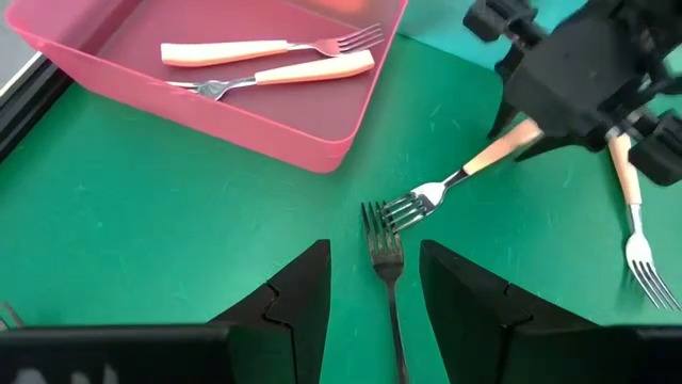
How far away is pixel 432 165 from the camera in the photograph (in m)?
0.31

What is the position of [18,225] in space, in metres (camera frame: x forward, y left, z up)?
(0.247, 0.236, -0.022)

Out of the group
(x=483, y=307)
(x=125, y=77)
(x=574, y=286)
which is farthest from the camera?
(x=574, y=286)

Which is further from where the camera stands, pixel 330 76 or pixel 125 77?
pixel 330 76

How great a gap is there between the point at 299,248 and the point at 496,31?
217mm

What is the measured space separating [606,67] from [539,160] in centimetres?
13.4

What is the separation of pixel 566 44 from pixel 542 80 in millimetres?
30

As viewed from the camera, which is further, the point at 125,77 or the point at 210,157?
the point at 210,157

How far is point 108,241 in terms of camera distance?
0.822 ft

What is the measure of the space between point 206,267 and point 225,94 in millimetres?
151

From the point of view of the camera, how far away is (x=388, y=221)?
27.9 centimetres

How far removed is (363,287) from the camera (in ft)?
0.85

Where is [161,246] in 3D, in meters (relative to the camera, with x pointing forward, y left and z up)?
(0.254, 0.135, -0.038)

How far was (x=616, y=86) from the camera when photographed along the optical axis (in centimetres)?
19.5

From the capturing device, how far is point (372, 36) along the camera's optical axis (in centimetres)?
34.0

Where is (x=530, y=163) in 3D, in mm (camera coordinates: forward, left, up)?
(319, -172, 29)

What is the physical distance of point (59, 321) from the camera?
22.8 cm

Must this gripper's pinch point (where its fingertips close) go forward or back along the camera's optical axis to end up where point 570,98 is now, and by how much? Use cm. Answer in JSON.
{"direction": "forward", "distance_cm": 8.4}

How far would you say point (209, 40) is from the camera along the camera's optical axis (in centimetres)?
32.3

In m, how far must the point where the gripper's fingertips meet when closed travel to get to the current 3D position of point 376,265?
0.15

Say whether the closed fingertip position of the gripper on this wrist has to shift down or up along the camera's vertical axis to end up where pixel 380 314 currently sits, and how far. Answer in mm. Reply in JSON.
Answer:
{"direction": "down", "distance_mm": 68}

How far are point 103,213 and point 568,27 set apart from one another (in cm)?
34.1

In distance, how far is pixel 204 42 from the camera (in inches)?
12.65

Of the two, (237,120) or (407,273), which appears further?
(407,273)

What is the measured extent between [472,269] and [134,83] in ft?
0.85

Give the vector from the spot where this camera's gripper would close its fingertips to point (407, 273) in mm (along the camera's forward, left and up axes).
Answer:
(158, -39, -42)

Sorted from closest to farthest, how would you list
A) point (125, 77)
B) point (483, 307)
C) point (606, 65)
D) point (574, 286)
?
point (483, 307) < point (606, 65) < point (125, 77) < point (574, 286)
